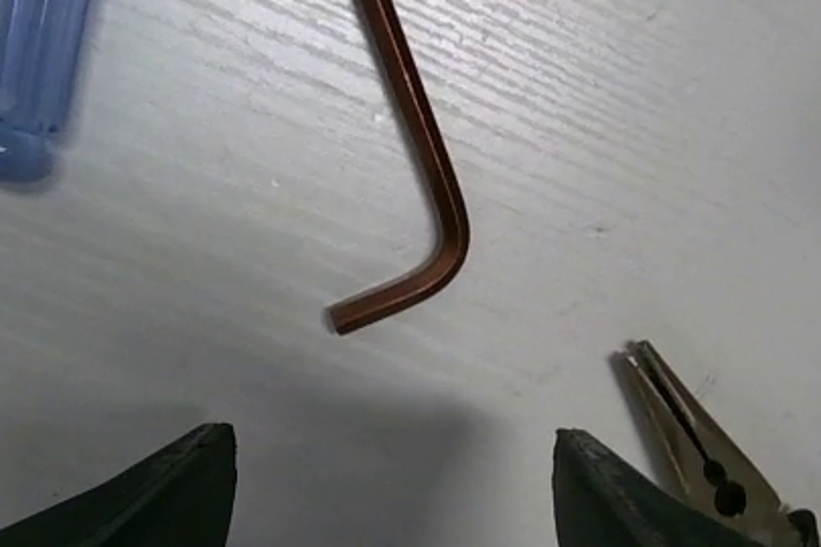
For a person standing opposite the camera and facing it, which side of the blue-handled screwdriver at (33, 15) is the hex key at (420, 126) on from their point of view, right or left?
Left.
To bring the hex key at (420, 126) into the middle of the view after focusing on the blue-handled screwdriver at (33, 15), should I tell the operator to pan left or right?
Right.
